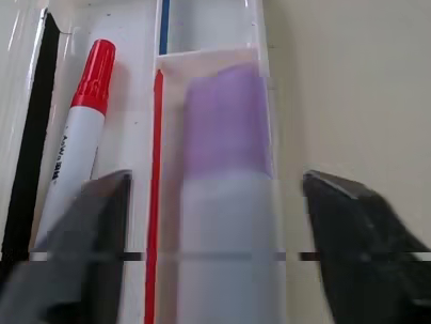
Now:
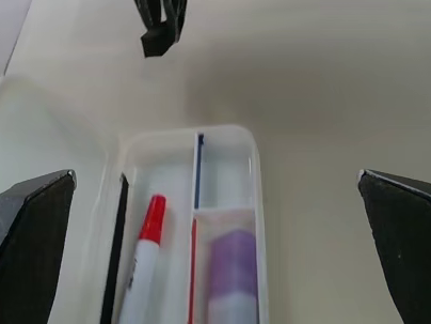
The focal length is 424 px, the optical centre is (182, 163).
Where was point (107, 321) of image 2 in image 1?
[20, 230]
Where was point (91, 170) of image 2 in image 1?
out of view
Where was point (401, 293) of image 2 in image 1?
on the gripper
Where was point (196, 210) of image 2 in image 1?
[162, 56]
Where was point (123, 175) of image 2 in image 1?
[48, 14]
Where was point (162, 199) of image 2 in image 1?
[109, 47]
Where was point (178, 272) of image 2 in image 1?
[135, 152]
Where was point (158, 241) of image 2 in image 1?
[102, 108]
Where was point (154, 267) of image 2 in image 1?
[95, 147]
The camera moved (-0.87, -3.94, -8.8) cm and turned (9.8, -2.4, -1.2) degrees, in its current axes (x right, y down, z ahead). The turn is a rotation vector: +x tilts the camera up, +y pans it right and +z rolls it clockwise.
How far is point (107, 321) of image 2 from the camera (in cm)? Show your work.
Match in image 1: (20, 230)
Lens distortion: small
Corrected for the turn = (20, 230) rotated by (-9.8, 2.4, 1.2) degrees = (32, 302)
Shift in x = 32 − 107 = -75 px
Pixels from centre = 32 − 182 = -150 px
Depth = (focal length × move right − pixels from centre × move ahead) ÷ shift = (424 × (-0.87) − (-150) × (-8.8)) ÷ (-75) = (-368.88 − 1320) ÷ (-75) = -1688.88 ÷ (-75) = 22.5 cm
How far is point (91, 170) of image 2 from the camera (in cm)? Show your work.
Match in image 1: out of view, so can't triangulate
Depth ≈ 26.5 cm
